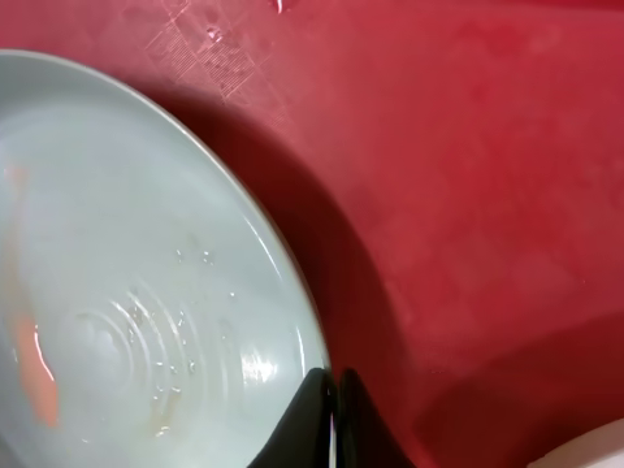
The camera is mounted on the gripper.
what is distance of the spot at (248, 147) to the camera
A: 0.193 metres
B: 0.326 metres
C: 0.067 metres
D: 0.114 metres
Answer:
D
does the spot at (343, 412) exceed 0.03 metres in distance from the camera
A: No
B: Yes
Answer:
B
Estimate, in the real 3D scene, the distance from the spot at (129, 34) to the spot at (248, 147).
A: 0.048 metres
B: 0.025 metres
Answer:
A
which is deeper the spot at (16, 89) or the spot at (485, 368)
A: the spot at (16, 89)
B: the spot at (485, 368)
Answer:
A
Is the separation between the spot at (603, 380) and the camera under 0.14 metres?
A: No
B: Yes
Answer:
B
